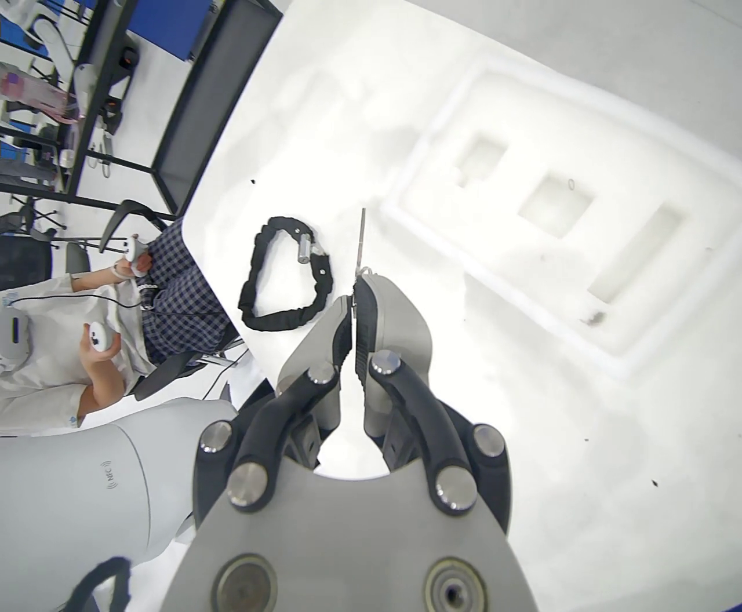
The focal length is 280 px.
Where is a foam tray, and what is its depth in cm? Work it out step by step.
Pixel: (557, 215)
Edges: (509, 302), (641, 108)
Size in pixels = √((641 − 509)² + (302 − 108)²) = 235 px
True size ≈ 21.4 cm
Depth = focal length × true size / size in pixels = 280 × 21.4 / 235 = 25.5 cm
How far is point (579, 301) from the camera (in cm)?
25.6
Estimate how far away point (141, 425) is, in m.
0.419
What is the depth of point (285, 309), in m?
0.492
